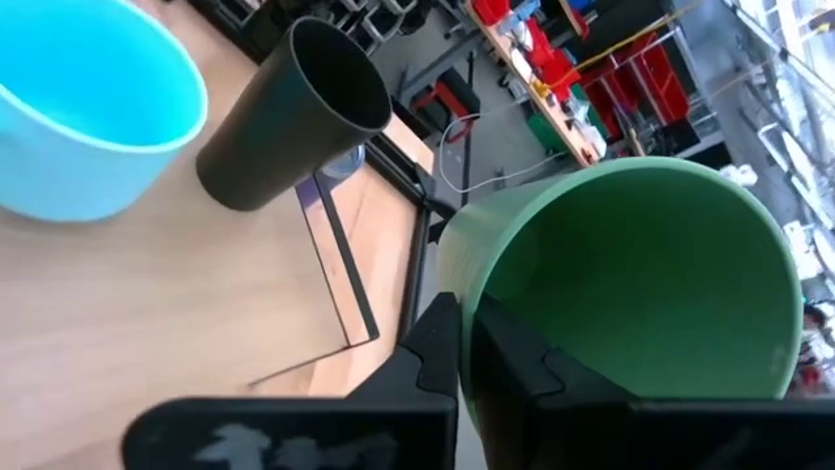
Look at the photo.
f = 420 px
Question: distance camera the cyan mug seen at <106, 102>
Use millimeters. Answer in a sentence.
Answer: The depth of the cyan mug seen at <106, 102> is 236 mm.

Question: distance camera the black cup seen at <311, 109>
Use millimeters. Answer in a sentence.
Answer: The depth of the black cup seen at <311, 109> is 226 mm.

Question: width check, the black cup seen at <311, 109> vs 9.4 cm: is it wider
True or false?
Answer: False.

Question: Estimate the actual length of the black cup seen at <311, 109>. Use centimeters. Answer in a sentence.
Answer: The maximum extent of the black cup seen at <311, 109> is roughly 14.1 cm.

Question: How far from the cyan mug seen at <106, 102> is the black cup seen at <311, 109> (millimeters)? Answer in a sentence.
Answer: Going straight from the black cup seen at <311, 109> to the cyan mug seen at <106, 102> covers 120 mm.

